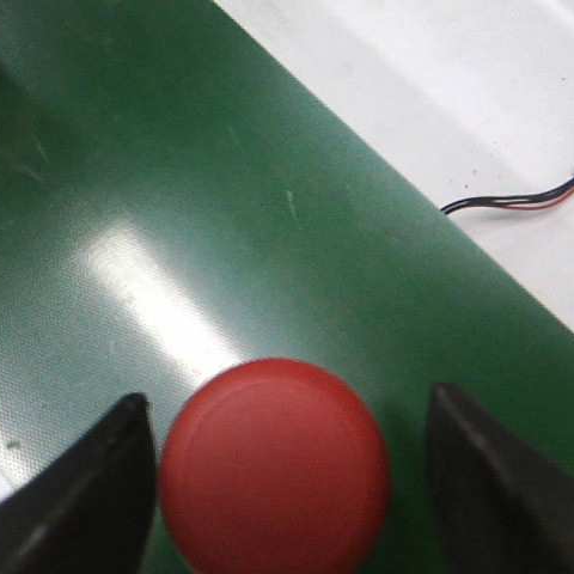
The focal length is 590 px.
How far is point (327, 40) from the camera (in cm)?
28.9
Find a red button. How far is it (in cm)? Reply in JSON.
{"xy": [274, 465], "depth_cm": 10.8}
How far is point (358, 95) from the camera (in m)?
0.281
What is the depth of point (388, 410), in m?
0.173
